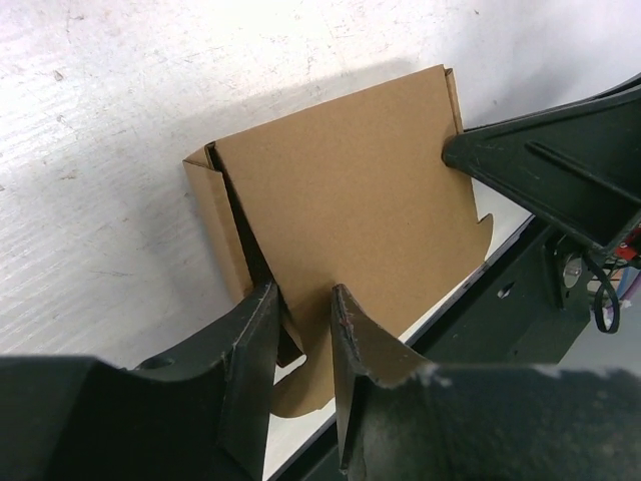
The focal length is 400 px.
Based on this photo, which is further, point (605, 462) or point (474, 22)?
point (474, 22)

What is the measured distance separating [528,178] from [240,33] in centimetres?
13.2

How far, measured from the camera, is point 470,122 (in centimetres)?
23.7

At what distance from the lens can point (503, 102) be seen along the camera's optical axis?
25.1 centimetres

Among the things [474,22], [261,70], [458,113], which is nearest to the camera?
[261,70]

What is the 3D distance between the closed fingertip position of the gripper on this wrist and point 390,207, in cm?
5.3

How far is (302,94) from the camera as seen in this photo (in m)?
0.172

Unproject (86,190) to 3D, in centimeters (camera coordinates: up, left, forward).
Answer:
(1.8, 7.8, 13.2)

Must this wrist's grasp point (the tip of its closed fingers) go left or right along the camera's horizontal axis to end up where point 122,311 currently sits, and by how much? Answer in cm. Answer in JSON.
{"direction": "left", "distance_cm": 6.7}

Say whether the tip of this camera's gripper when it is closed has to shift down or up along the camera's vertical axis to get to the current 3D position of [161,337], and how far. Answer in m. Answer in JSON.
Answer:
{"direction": "down", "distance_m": 0.019}

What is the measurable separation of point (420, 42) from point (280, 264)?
14.7 centimetres

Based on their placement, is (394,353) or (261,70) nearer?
(394,353)

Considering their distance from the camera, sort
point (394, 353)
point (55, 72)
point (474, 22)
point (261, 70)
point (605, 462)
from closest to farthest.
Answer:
point (605, 462)
point (394, 353)
point (55, 72)
point (261, 70)
point (474, 22)

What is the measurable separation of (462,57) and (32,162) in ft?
0.708

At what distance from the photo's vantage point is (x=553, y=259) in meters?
0.310

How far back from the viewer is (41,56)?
12.0 cm

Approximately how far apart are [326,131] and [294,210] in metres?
0.032

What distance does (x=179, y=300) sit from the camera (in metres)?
0.156

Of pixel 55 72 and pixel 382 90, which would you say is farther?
pixel 382 90

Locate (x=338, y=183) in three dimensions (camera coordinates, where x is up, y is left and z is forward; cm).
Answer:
(2.3, -0.7, 15.1)

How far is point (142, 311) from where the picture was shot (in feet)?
0.487

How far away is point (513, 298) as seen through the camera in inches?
11.67

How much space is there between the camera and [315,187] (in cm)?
14.5

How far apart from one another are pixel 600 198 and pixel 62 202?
196 mm

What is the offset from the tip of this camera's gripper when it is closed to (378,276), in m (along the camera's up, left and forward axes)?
(0.004, -0.030, 0.019)

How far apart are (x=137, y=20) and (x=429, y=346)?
226 mm

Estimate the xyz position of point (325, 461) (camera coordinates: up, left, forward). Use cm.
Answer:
(-11.7, -0.4, 21.2)
